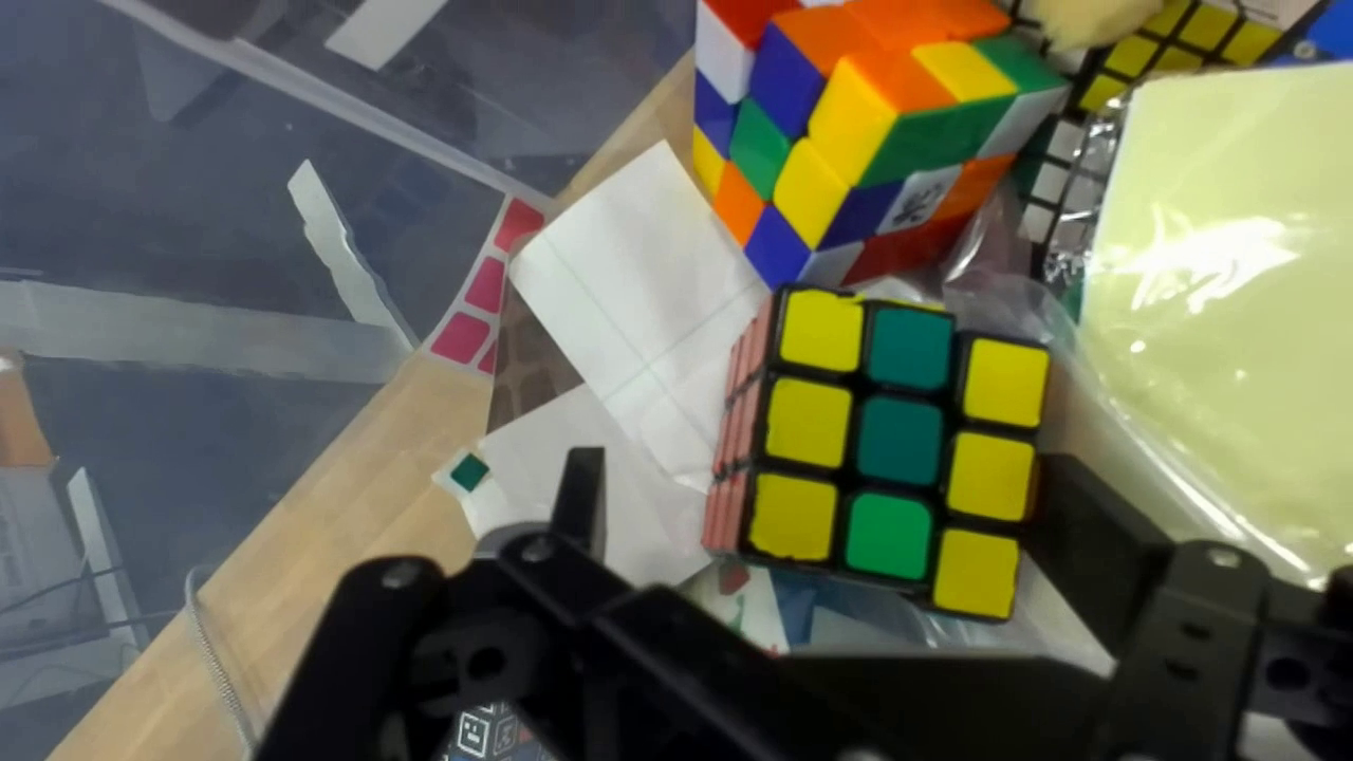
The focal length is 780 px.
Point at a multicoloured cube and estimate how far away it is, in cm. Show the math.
Pixel: (875, 461)
Edge pixels: (852, 577), (907, 304)
Span in pixels = sqrt((907 - 852)**2 + (577 - 304)**2) = 278 px
Actual span ~ 5.2 cm
Distance = focal length * actual span / span in pixels = 780 * 5.2 / 278 = 14.6 cm
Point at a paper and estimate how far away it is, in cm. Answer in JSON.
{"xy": [655, 508], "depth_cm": 19.7}
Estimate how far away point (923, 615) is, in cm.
18.7
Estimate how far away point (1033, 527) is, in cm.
14.9
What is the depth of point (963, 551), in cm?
14.1
